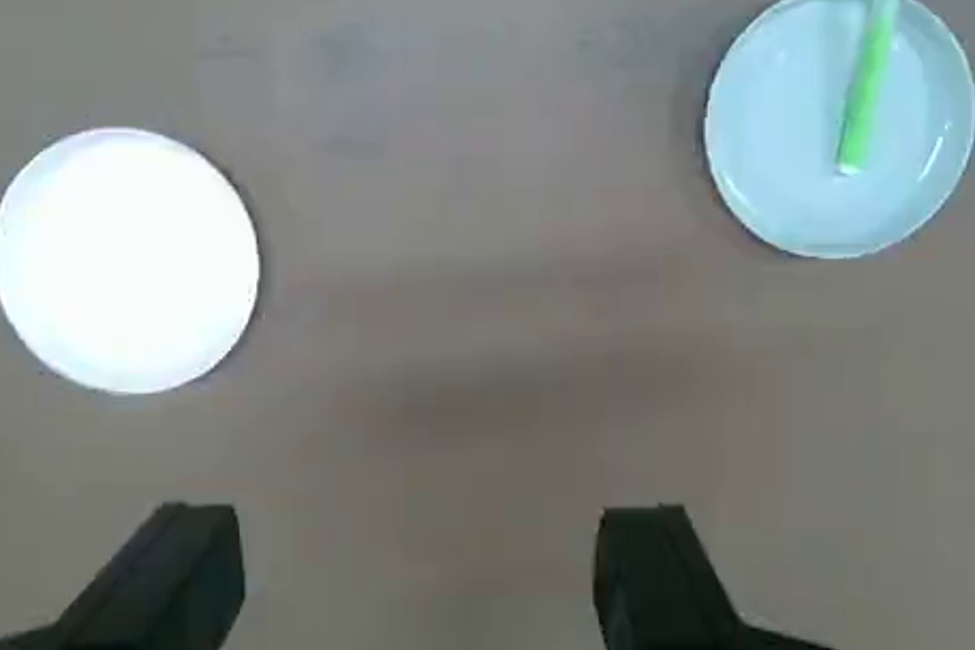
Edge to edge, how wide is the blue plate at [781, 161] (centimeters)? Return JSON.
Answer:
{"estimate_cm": 18.7}
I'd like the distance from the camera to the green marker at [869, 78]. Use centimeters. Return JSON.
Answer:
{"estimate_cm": 55.0}
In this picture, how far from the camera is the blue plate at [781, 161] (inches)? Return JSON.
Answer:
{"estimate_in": 22.5}
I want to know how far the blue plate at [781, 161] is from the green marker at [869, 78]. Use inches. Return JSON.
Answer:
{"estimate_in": 3.0}
